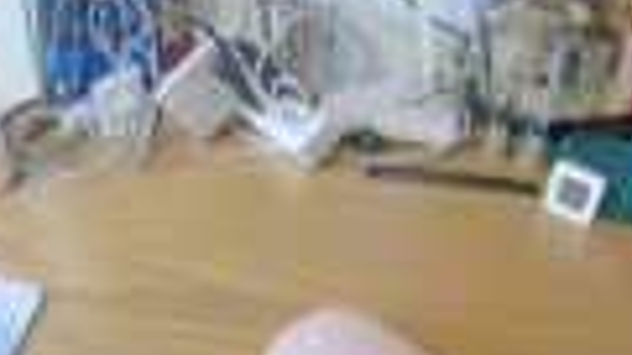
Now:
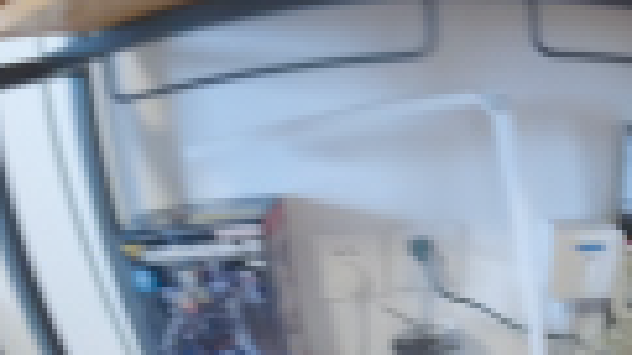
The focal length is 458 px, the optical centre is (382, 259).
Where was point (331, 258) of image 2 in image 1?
out of view
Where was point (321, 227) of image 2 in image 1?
out of view
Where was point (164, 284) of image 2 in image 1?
out of view
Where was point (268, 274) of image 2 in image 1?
out of view
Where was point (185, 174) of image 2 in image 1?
out of view
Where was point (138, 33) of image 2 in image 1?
out of view
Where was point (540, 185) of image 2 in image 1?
out of view
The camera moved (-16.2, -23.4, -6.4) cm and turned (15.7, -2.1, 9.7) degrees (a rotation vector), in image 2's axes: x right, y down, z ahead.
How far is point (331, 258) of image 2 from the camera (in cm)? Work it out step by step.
Same point in image 1: out of view, so can't triangulate
Depth by eye: about 57.3 cm
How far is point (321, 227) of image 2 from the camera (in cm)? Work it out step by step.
Same point in image 1: out of view, so can't triangulate
Depth by eye: about 56.1 cm
